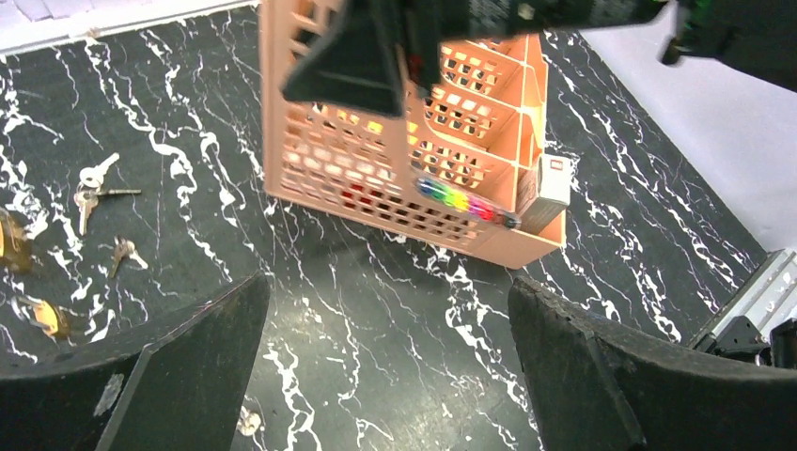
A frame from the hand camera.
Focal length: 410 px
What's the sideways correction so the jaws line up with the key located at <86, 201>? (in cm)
Left by 30 cm.
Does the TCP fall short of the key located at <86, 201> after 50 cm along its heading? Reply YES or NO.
NO.
